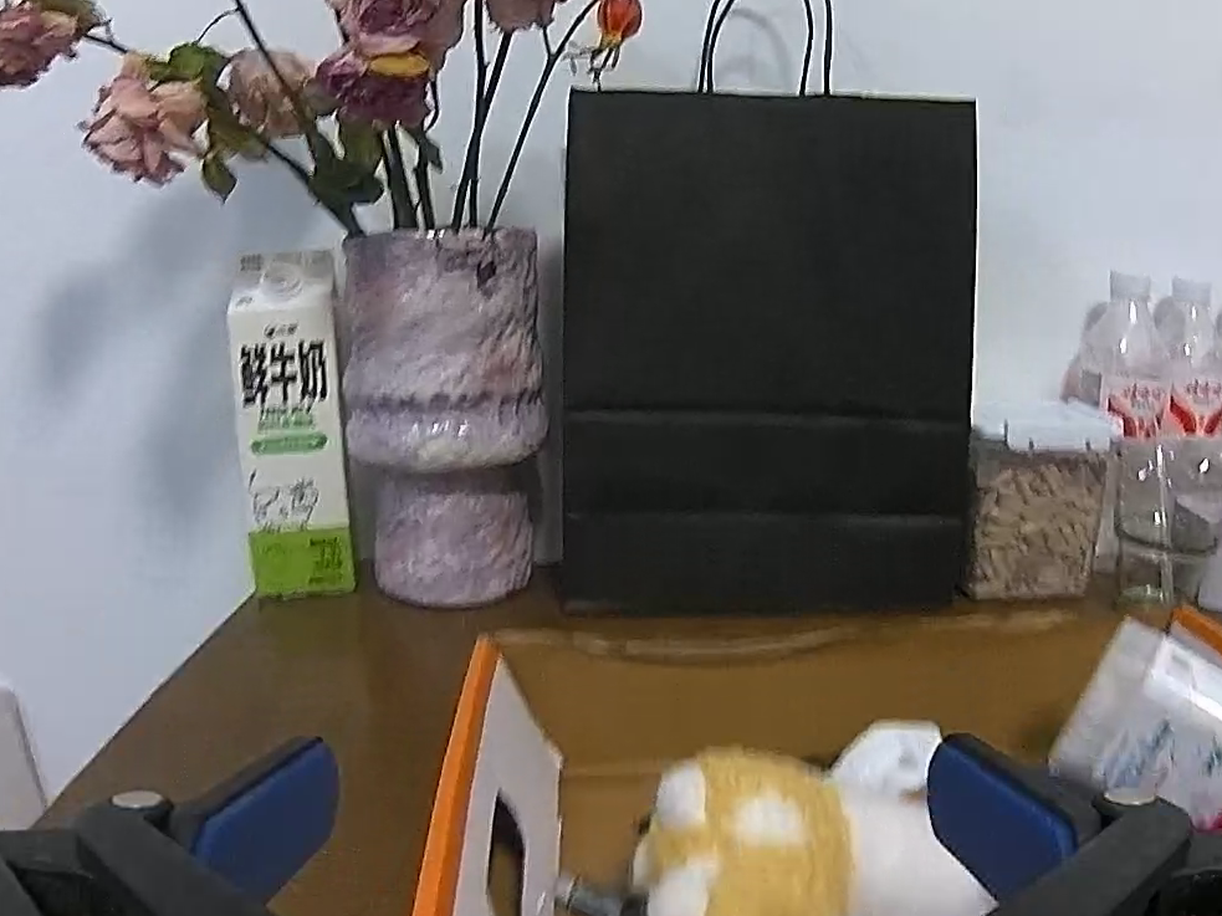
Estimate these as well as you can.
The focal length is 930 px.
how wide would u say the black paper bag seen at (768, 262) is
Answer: around 25.1 centimetres
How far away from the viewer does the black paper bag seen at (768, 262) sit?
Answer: around 54.1 centimetres
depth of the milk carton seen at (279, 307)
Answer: around 56.5 centimetres
